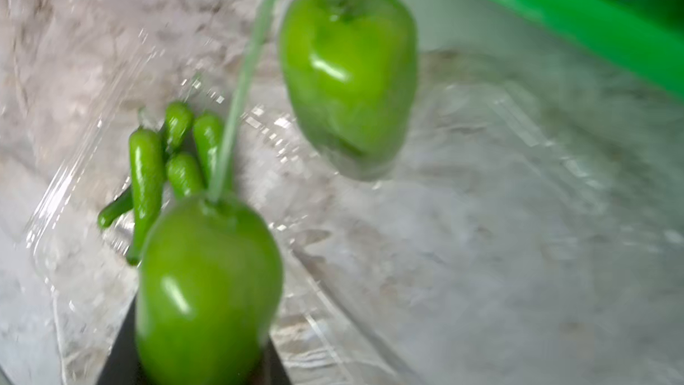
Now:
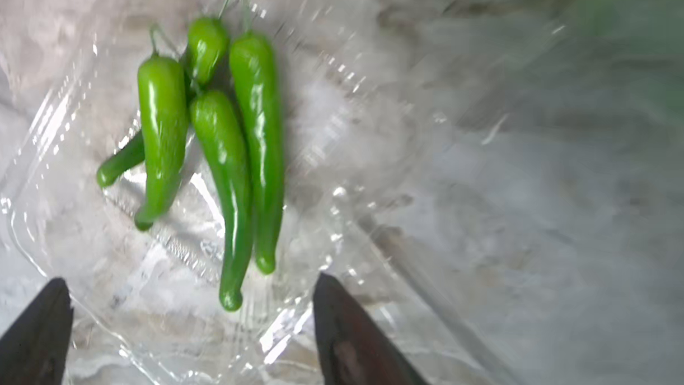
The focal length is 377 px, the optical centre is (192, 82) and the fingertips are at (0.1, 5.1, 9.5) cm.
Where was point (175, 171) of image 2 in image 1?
[155, 213]
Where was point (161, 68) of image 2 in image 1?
[145, 137]
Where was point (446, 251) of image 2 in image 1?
[358, 274]
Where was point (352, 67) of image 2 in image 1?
[280, 135]
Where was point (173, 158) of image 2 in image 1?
[153, 202]
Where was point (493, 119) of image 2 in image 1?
[378, 172]
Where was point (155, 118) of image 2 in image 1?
[140, 171]
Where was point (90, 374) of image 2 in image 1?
out of view
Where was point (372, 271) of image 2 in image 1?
[306, 293]
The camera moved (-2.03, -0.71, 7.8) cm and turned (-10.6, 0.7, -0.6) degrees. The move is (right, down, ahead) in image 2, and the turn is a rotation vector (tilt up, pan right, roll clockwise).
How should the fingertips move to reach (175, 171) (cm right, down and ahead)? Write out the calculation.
Same point in image 1: (155, 213)
Lens distortion: small, but non-square pixels can throw off triangulation
Depth ≈ 17.5 cm
Right of the camera ≈ -0.8 cm
Down from the camera ≈ 3.8 cm
Offset = (right, down, depth) - fingertips = (-0.8, 3.8, 17.5) - (0.1, 5.1, 9.5) = (-0.9, -1.3, 8.0) cm
Would closing now pinch that exact spot? no
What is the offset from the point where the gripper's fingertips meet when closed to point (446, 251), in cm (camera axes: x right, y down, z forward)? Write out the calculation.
Same point in image 1: (358, 274)
Lens distortion: small
Corrected for the turn = (358, 274) rotated by (10.6, -0.7, 0.6) degrees = (339, 194)
Parallax in x = 339 - 446 = -107 px
Pixels from centre = 339 - 192 = 147 px
Depth = (focal length * move right - pixels from centre * move ahead) / parallax = (377 * (-2.03) - 147 * 7.8) / (-107) = (-765.31 - 1146.6) / (-107) = -1911.91 / (-107) = 17.9 cm
Right of the camera ≈ 12.1 cm
Down from the camera ≈ 7.5 cm
Offset = (right, down, depth) - fingertips = (12.1, 7.5, 17.9) - (0.1, 5.1, 9.5) = (12.0, 2.4, 8.4) cm
Would closing now pinch that exact spot? no
